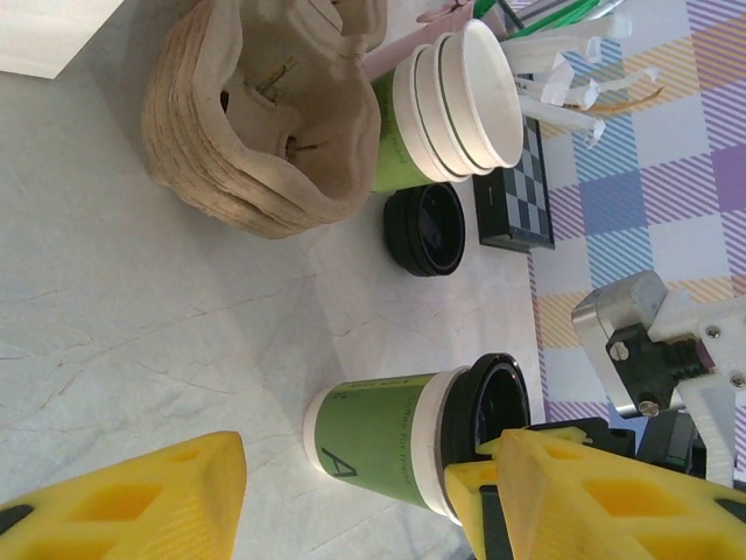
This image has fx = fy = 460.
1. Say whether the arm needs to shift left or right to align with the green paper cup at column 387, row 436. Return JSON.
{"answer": "right"}
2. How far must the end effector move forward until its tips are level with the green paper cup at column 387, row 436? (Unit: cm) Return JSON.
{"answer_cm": 12.4}
